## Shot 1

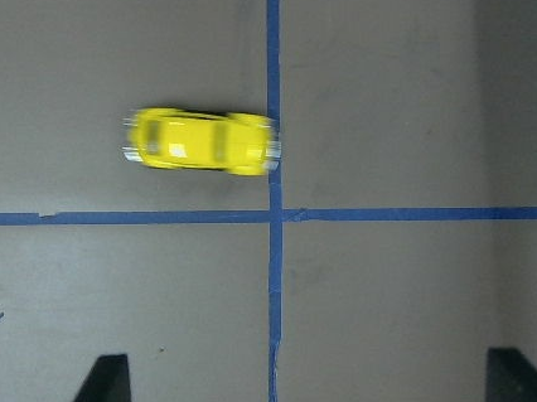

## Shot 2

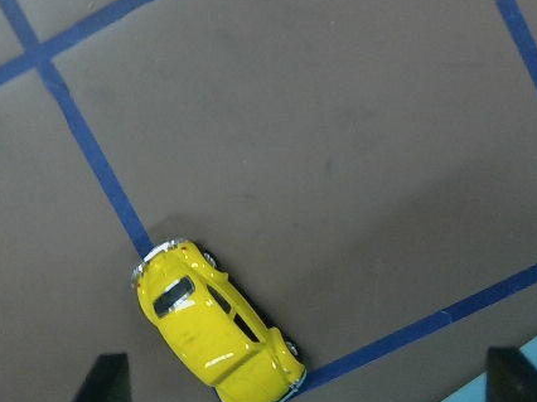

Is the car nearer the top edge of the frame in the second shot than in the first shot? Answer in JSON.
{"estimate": "no"}
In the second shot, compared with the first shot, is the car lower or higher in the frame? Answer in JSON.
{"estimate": "lower"}
